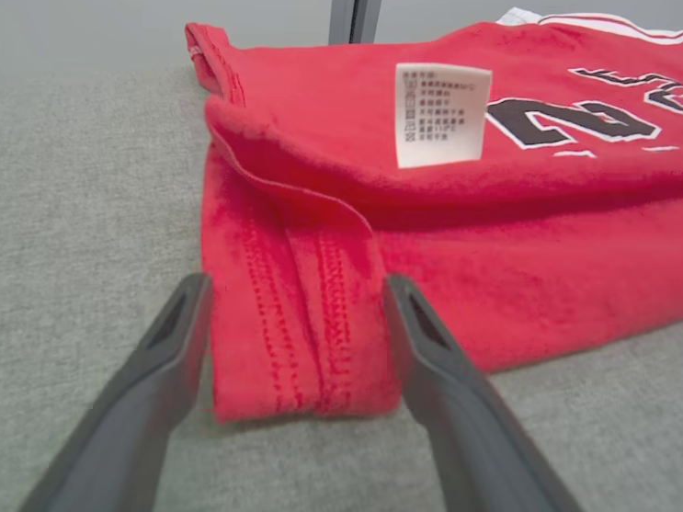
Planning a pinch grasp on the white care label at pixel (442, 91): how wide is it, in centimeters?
About 2.7 cm
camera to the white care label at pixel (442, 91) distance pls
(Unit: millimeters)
About 131 mm
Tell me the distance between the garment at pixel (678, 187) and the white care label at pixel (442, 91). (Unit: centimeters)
About 10.7 cm
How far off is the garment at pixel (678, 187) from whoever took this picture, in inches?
About 6.5 in
